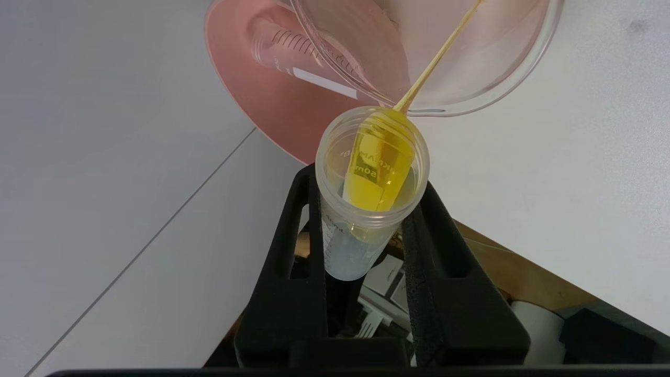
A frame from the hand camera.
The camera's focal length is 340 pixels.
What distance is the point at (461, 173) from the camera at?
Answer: 0.308 m
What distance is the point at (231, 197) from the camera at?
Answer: 0.480 m
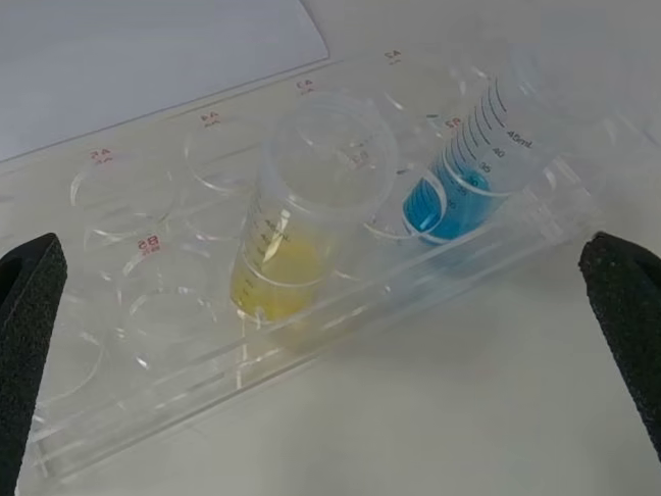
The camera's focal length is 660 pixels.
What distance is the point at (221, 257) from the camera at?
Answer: 0.269 m
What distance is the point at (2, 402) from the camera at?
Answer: 0.087 m
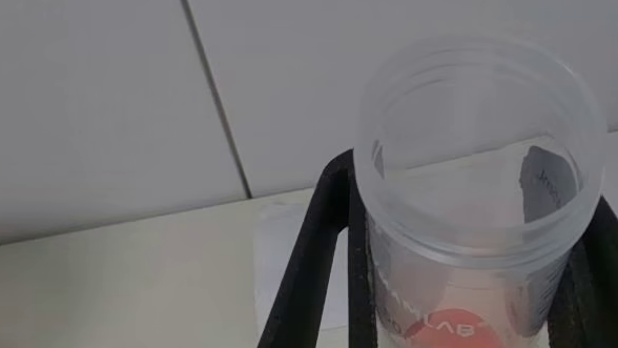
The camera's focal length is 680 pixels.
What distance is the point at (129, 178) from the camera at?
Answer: 0.439 m
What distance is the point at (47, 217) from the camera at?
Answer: 0.454 m
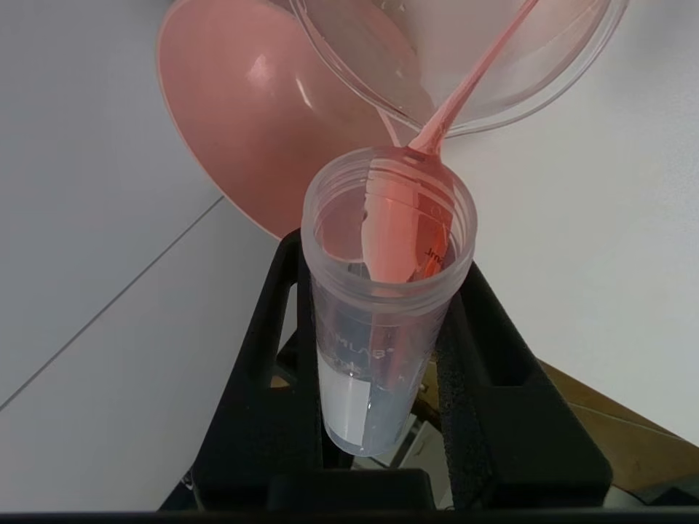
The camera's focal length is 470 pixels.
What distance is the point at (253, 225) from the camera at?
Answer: 0.532 m
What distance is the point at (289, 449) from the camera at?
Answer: 0.069 m
